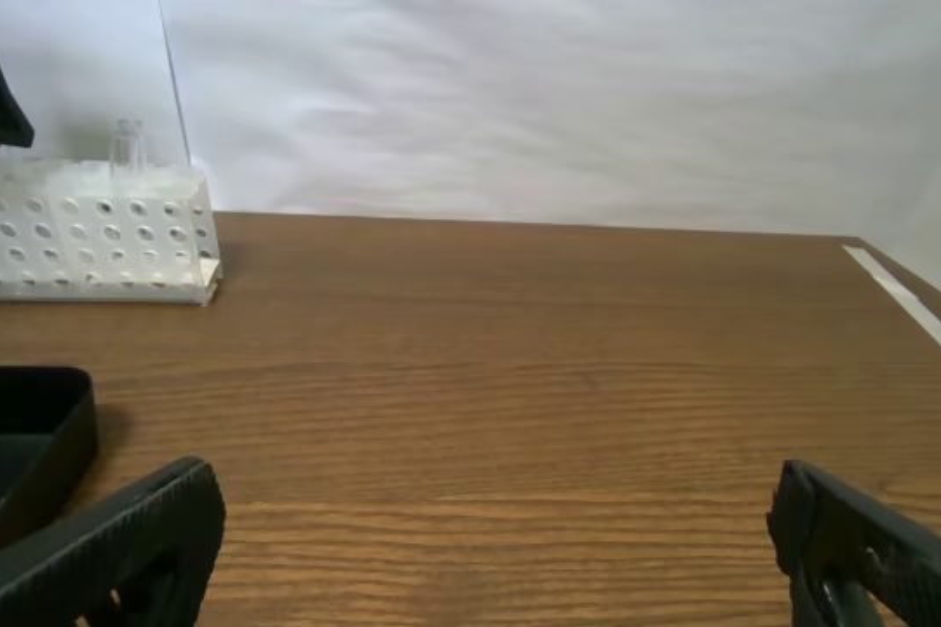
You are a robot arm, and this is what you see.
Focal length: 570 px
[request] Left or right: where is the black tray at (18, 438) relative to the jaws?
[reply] Left
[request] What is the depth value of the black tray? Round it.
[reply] 12 inches
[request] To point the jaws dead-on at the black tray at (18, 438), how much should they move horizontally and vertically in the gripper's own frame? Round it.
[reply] Left 11 inches, down 5 inches
